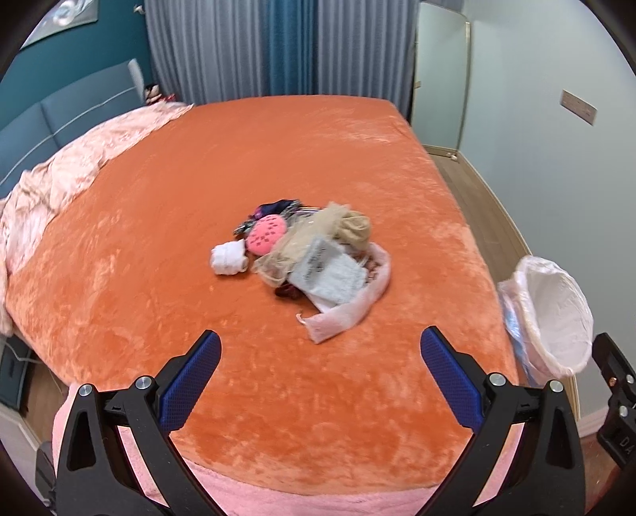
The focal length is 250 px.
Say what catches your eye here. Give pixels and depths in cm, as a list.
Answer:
- orange plush blanket [239, 167]: 64.1 cm

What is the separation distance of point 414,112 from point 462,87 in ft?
1.813

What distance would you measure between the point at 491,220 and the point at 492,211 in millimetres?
126

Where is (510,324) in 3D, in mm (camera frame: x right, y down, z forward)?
(306, 107, 293)

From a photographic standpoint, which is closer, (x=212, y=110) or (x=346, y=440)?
(x=346, y=440)

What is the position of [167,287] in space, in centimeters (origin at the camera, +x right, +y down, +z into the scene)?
(-25.9, 5.2, 36.0)

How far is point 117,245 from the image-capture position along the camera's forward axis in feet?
1.429

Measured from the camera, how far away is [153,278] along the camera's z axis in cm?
37.3

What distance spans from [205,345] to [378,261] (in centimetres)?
31.1

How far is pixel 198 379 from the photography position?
8.7 centimetres

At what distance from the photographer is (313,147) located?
0.721m

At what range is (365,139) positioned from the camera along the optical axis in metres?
0.770

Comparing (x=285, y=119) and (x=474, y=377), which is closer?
(x=474, y=377)

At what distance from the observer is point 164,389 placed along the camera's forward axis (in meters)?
0.064

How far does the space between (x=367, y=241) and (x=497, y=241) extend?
1250mm

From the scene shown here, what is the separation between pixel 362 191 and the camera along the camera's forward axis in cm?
54.0

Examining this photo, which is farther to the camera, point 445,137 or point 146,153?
point 445,137

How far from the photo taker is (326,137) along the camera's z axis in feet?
2.561
